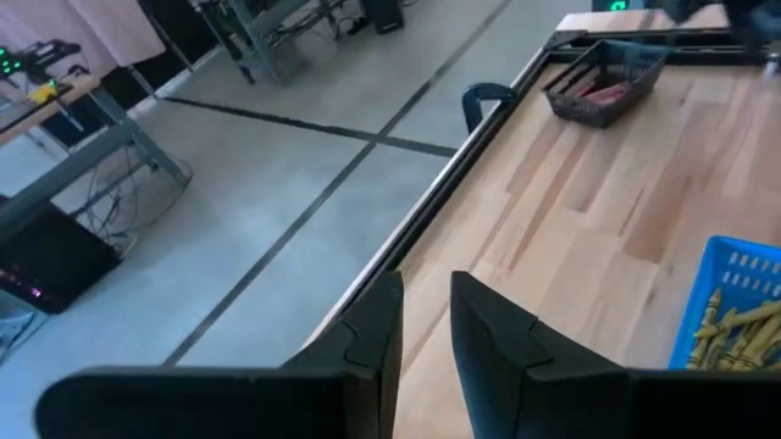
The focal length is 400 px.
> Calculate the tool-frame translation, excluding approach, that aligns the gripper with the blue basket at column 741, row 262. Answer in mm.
right by 303, down by 99
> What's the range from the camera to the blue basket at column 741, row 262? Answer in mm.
352
